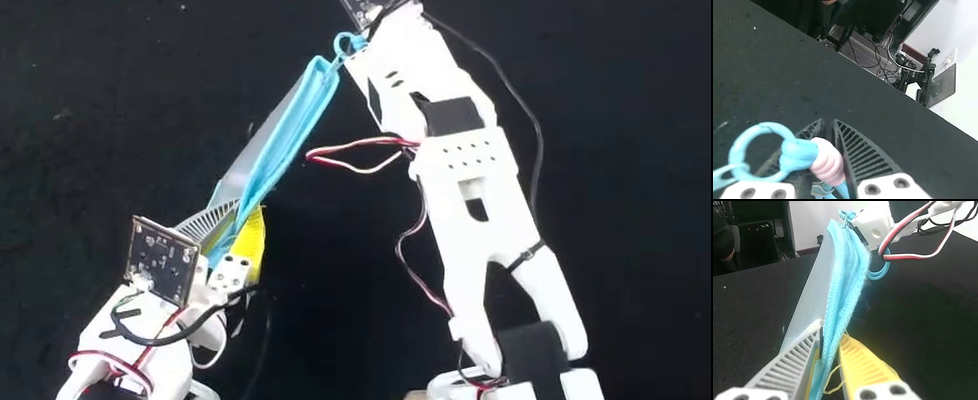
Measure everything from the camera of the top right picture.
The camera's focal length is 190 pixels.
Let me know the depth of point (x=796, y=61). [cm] about 32.9 centimeters
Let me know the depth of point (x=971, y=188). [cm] about 32.2 centimeters
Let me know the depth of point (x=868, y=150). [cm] about 10.0 centimeters
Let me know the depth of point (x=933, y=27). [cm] about 148.7 centimeters
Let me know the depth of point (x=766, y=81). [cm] about 29.2 centimeters
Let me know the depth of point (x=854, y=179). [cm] about 8.6 centimeters
